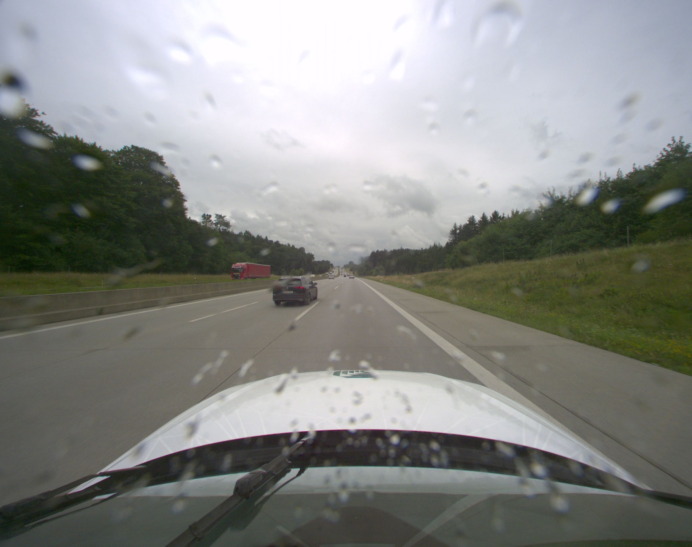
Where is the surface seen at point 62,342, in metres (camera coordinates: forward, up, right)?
(6.06, -1.63, -6.73)

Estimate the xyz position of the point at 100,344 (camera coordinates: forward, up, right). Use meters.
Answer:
(5.82, -1.62, -5.62)

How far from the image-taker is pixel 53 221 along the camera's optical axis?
38.9 meters

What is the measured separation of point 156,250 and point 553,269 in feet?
219

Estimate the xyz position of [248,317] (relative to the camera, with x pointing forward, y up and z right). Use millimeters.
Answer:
(9195, -1614, -3628)

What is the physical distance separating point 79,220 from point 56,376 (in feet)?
180

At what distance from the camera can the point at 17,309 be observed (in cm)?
809

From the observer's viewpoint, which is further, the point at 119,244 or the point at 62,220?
the point at 119,244

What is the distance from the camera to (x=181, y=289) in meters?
15.7

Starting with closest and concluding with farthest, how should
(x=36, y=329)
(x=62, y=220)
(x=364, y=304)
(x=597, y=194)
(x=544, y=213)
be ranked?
(x=36, y=329)
(x=364, y=304)
(x=597, y=194)
(x=544, y=213)
(x=62, y=220)

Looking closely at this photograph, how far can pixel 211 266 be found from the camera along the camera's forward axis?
247 ft

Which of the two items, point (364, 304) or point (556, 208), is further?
point (556, 208)

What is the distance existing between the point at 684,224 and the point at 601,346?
2305 centimetres

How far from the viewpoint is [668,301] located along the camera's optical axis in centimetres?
792

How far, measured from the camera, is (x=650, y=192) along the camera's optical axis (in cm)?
2440

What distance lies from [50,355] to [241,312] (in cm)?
568

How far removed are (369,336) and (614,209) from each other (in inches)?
1407

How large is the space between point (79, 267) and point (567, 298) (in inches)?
2381

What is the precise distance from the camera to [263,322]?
8193mm

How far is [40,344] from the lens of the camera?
5.89 meters

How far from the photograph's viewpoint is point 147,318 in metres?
9.41

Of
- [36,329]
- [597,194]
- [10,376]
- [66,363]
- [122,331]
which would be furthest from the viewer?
[597,194]
